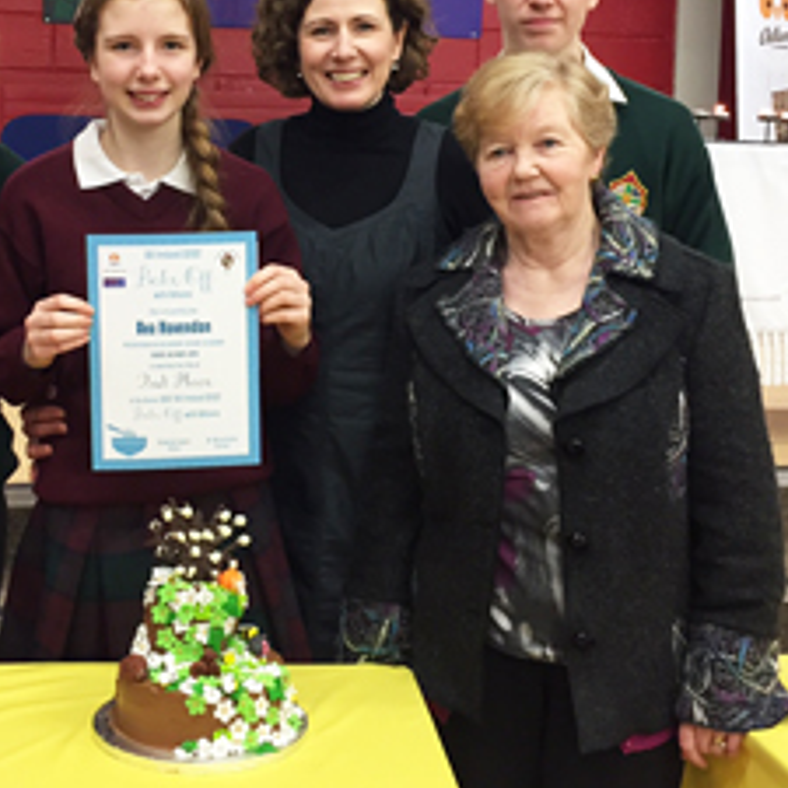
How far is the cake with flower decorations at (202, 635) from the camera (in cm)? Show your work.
Endpoints: (185, 502), (185, 761)
Physical size ≈ 25.8 cm
Apparent size = 761 - 502 = 259 px
Focal length ≈ 1310 px
Depth = focal length * physical size / apparent size = 1310 * 25.8 / 259 = 130.5 cm
